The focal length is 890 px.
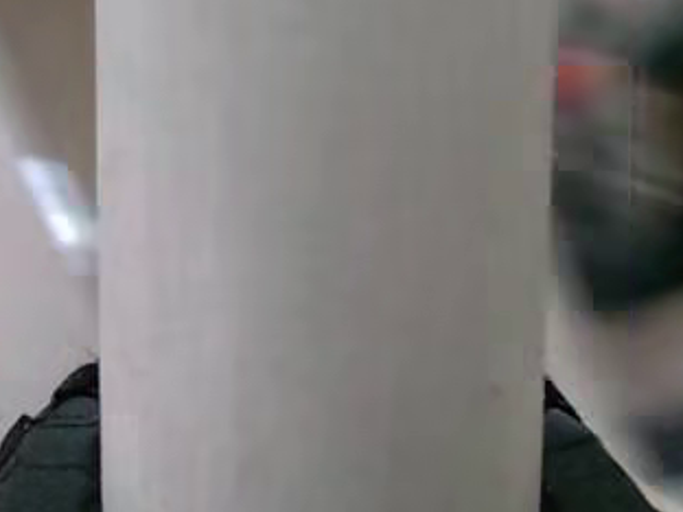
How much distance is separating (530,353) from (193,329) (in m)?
0.024

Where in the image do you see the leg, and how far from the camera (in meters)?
(320, 265), 0.056 meters

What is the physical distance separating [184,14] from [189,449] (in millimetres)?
29

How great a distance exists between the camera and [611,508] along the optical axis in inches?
2.81

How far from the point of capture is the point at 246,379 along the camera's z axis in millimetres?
57

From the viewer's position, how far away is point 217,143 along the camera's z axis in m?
0.057

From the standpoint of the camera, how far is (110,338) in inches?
2.46

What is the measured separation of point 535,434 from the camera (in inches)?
2.58

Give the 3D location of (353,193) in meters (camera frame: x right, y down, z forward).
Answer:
(0.001, -0.004, 0.057)

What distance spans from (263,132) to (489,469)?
2.7cm

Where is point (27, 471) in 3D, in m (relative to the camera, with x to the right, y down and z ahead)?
(-0.026, 0.018, 0.069)

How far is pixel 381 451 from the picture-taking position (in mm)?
57

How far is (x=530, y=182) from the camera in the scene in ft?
0.207

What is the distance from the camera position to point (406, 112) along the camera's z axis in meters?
0.058
